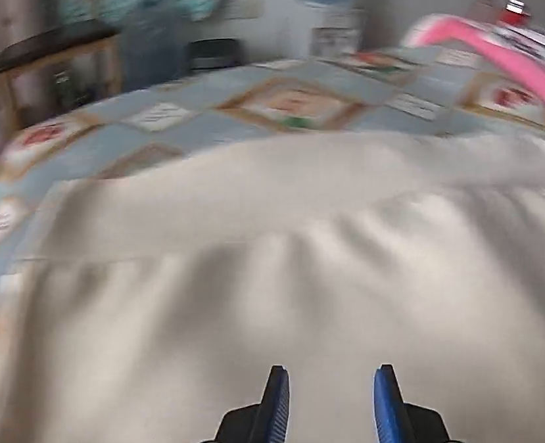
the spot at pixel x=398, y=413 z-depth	8.7 centimetres
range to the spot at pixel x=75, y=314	19.4 centimetres
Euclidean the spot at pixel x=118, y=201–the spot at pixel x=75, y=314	9.4 centimetres
